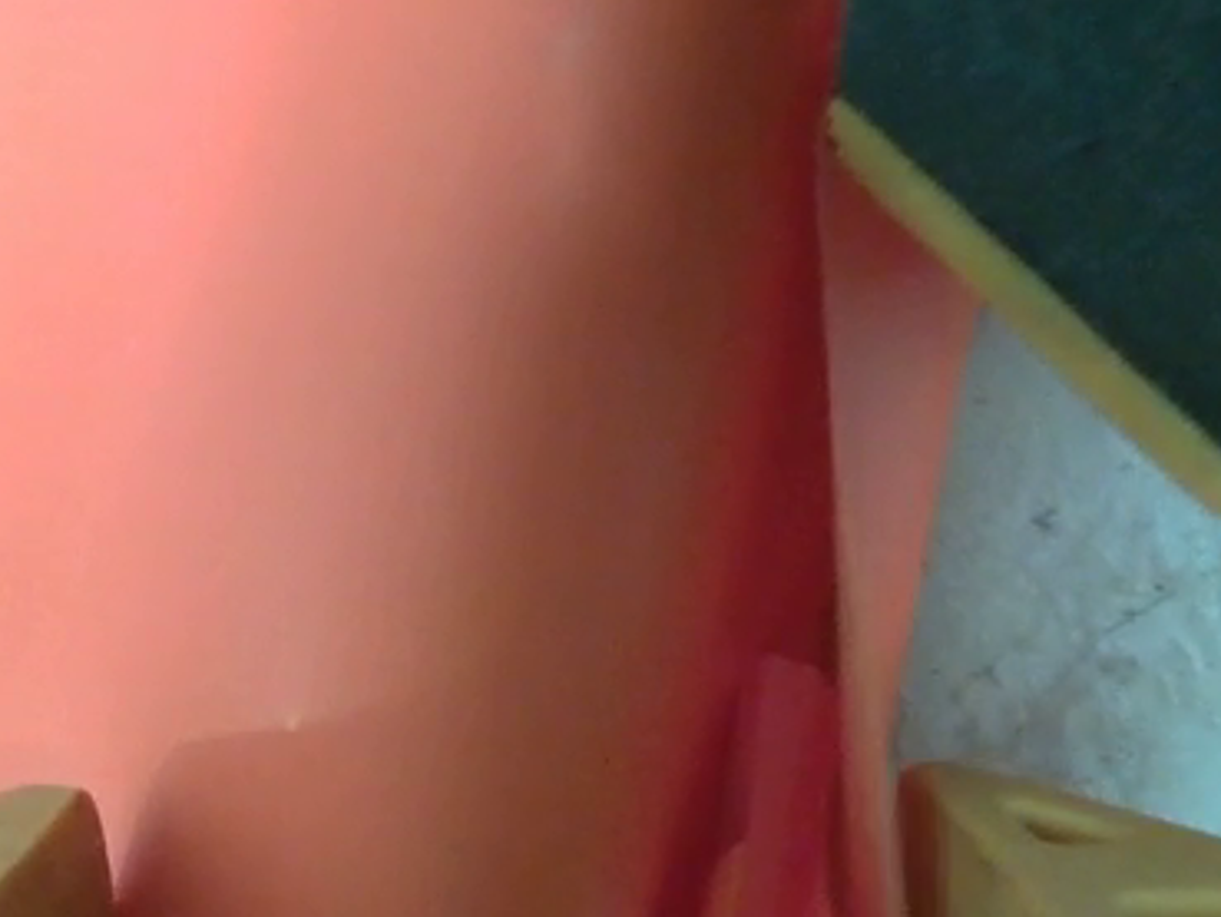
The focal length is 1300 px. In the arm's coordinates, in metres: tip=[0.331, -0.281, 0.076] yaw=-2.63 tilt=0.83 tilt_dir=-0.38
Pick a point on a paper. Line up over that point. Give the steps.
Paper: pixel (160, 230)
Where the gripper would land: (487, 823)
Offset right in the image ≈ -0.033 m
Offset up in the image ≈ 0.049 m
Image right, in the arm's axes = (cos(yaw), sin(yaw)) = (cos(-2.63), sin(-2.63)) = (-0.872, -0.490)
Image up, in the arm's axes = (-sin(yaw), cos(yaw)) = (0.490, -0.872)
Move = offset right · image right + offset up · image up = -0.033 · (-0.872, -0.490) + 0.049 · (0.490, -0.872) = (0.053, -0.027) m
New position = tip + move = (0.331, -0.281) + (0.053, -0.027) = (0.384, -0.308) m
Length of the move = √(0.053² + (-0.027)²) = 0.059 m
Lined up before moving (within 0.02 m)? 0.059 ≥ 0.02, so no
